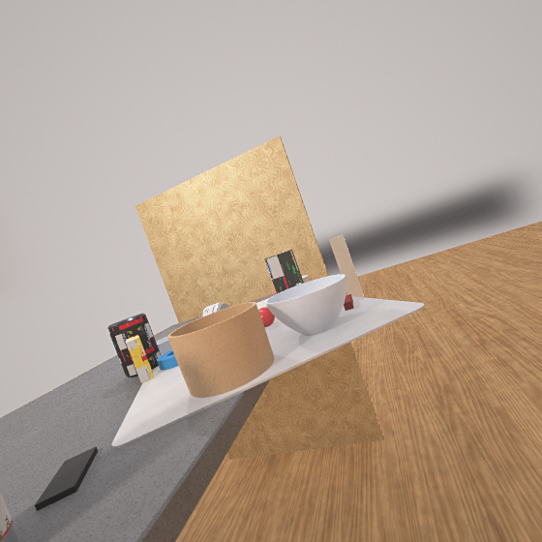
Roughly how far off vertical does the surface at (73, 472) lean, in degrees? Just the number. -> 90
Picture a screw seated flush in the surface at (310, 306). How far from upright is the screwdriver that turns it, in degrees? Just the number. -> 70
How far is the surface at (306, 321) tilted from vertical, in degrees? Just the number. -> 34
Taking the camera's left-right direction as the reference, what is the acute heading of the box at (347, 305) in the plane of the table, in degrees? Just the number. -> 75
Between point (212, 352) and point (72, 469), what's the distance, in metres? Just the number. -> 0.169
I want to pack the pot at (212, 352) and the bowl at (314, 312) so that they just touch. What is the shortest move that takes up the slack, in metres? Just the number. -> 0.022
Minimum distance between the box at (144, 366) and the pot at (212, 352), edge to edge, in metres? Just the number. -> 0.137
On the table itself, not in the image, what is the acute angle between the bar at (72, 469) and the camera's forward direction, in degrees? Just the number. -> 16
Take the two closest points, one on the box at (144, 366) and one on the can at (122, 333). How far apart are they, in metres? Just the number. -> 0.011
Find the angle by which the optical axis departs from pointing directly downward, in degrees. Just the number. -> 87
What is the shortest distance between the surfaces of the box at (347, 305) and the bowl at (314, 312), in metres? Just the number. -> 0.032
